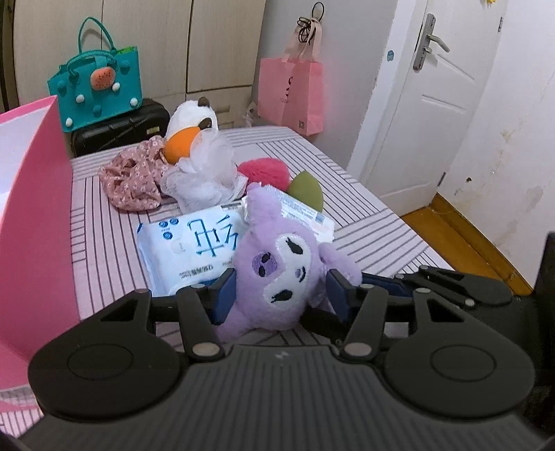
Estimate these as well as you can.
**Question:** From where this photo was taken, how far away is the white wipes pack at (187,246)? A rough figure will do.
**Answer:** From the viewpoint of this photo, the white wipes pack at (187,246) is 0.20m away.

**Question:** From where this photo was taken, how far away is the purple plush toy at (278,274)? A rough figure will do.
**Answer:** From the viewpoint of this photo, the purple plush toy at (278,274) is 0.15m away.

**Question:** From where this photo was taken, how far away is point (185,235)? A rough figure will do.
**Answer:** From the viewpoint of this photo, point (185,235) is 0.20m away.

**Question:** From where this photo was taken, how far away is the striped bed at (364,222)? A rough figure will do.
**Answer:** From the viewpoint of this photo, the striped bed at (364,222) is 0.29m away.

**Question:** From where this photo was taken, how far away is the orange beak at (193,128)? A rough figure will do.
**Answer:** From the viewpoint of this photo, the orange beak at (193,128) is 0.27m away.

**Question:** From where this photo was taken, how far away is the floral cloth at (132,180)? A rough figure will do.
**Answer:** From the viewpoint of this photo, the floral cloth at (132,180) is 0.22m away.

